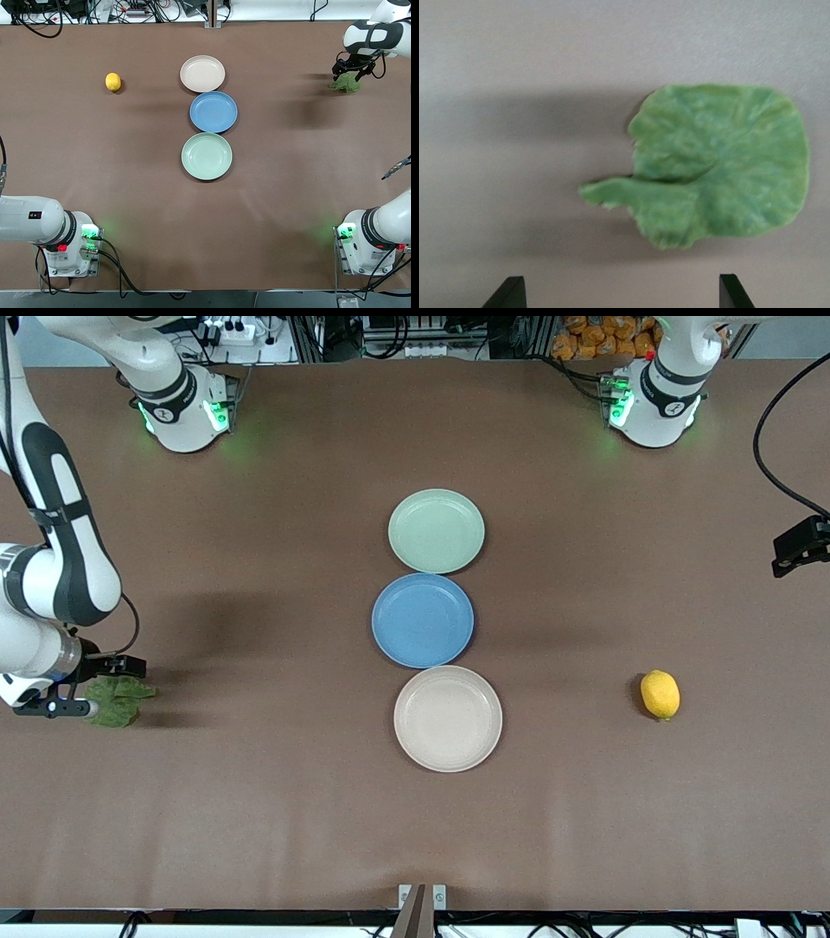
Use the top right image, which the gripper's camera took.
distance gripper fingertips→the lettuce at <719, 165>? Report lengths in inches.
About 3.6 in straight-line.
